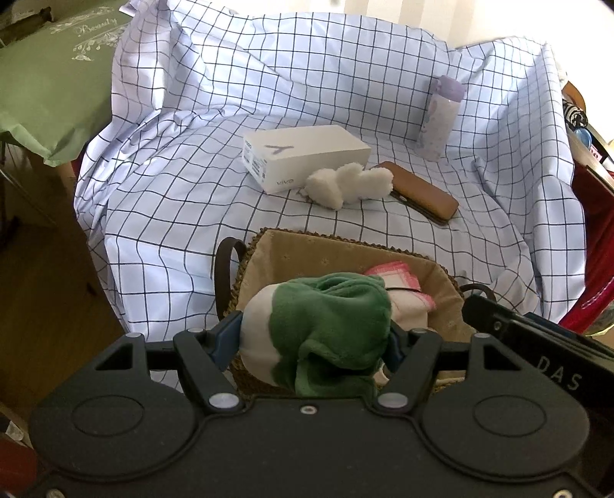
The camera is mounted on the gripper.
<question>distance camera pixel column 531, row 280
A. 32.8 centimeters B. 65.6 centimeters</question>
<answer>A. 32.8 centimeters</answer>
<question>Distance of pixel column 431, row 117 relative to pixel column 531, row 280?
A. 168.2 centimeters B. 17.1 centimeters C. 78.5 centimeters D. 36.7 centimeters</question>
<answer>D. 36.7 centimeters</answer>
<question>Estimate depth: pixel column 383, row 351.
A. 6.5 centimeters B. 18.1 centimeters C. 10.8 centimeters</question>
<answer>C. 10.8 centimeters</answer>
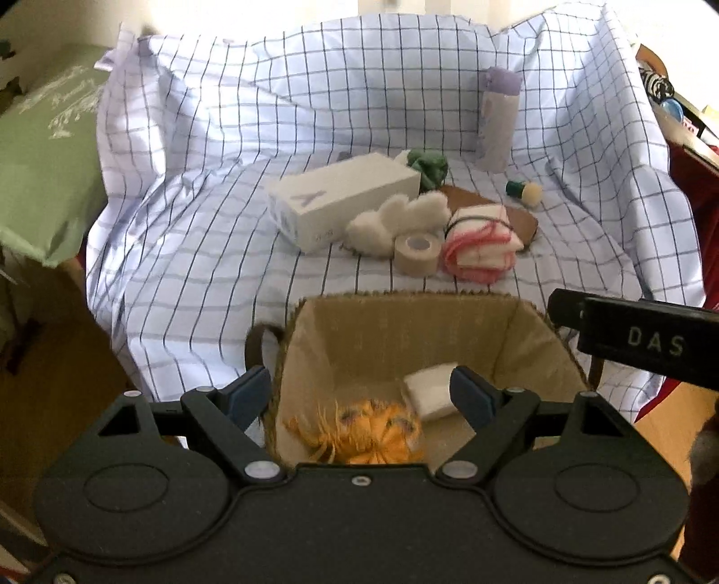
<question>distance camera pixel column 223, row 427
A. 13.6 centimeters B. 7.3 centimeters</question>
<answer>B. 7.3 centimeters</answer>
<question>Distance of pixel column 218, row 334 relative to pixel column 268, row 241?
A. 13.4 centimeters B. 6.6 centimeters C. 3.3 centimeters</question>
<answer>A. 13.4 centimeters</answer>
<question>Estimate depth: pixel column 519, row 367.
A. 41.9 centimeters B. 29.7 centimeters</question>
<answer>B. 29.7 centimeters</answer>
